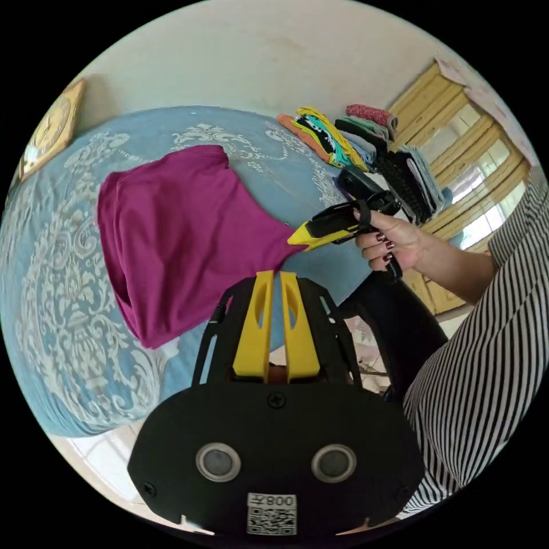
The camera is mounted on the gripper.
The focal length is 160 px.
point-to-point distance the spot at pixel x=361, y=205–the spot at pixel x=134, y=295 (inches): 13.5
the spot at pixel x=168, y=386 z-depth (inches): 6.5
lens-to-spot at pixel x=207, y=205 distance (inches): 12.1
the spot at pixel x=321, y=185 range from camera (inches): 23.2
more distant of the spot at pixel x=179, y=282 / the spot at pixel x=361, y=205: spot at pixel x=179, y=282
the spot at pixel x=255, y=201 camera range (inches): 15.2
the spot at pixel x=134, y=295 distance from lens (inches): 7.3
